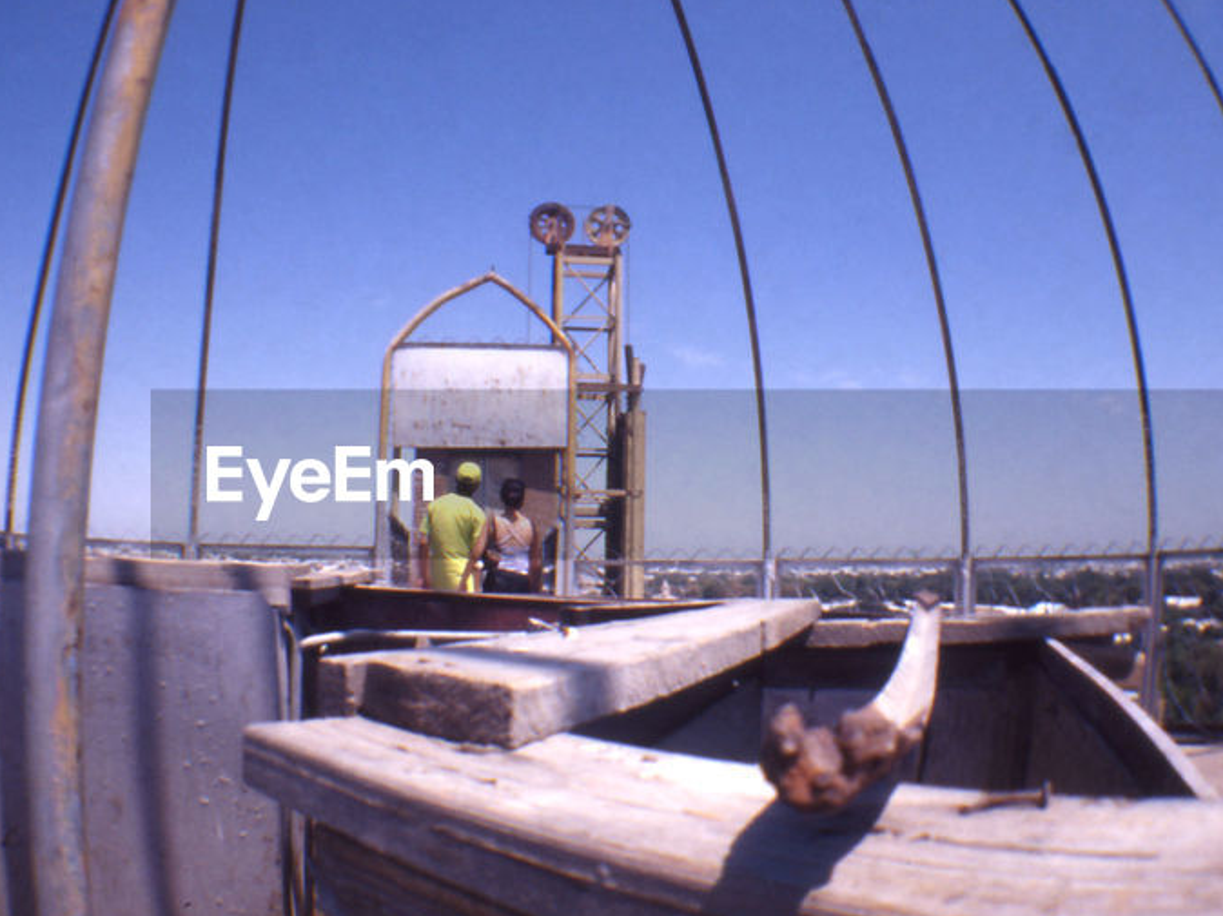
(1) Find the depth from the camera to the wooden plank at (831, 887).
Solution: Its depth is about 735 mm.
